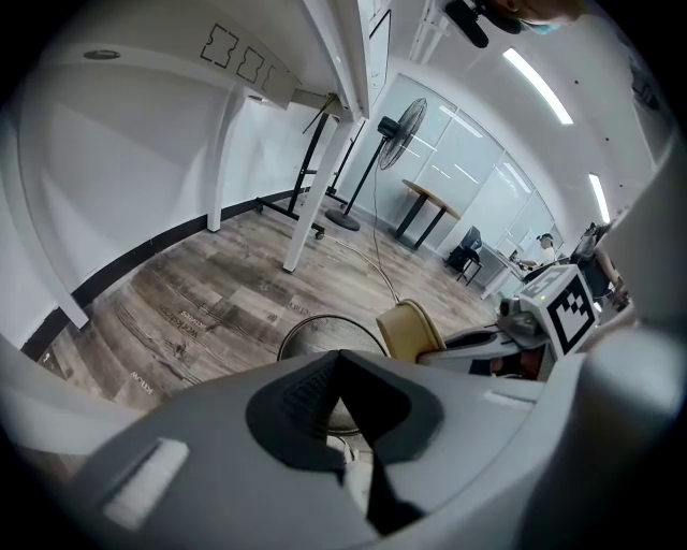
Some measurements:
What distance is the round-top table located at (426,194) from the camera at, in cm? around 180.4 centimetres
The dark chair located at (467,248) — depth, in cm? around 219.3 centimetres
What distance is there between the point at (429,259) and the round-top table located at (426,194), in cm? around 96.7 centimetres
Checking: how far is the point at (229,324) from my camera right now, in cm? around 46.5 centimetres
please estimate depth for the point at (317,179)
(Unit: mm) around 540 millimetres
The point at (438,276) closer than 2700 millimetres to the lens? yes
